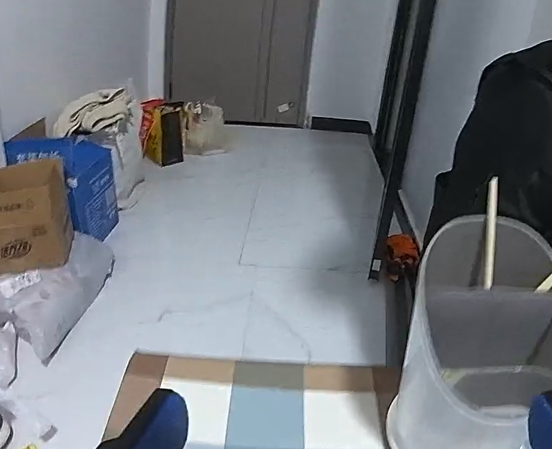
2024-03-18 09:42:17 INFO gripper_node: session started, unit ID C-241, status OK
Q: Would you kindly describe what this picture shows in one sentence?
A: It shows a room with pale walls and a light tiled floor, with boxes and bags along the left side, a closed door at the back, and a translucent divided container beside a striped surface in the foreground.
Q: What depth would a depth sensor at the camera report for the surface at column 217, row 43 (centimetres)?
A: Approximately 228cm.
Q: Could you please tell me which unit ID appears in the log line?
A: The unit ID is C-241.
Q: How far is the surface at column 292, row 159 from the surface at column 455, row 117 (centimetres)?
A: It's about 103cm.
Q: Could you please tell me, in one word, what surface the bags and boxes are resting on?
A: Floor
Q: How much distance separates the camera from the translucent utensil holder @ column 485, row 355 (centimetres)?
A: About 26cm from the camera.
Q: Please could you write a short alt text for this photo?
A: Boxes and bags line a pale hallway leading to a closed grey-brown door.
